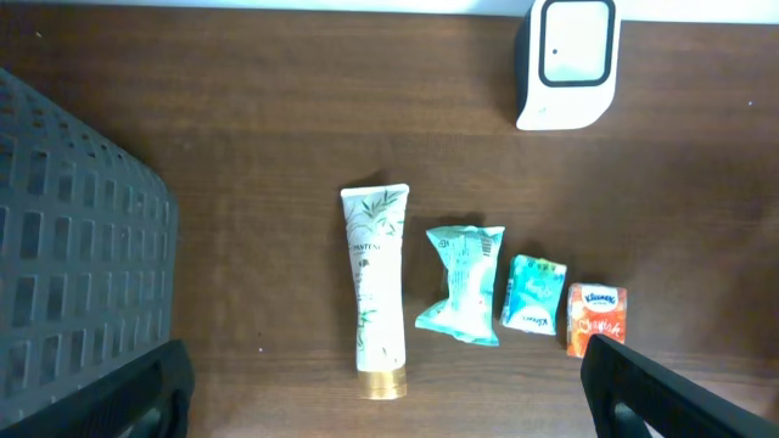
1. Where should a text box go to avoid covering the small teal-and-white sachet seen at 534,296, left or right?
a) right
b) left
b
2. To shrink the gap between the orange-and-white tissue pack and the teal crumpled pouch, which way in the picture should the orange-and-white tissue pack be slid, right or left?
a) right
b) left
b
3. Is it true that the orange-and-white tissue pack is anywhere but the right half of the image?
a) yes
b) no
b
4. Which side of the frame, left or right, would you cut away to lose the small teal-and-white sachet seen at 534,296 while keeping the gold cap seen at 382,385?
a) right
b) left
a
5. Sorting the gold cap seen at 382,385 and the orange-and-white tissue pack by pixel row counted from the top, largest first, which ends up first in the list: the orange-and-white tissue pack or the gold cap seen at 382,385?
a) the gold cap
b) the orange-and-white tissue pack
a
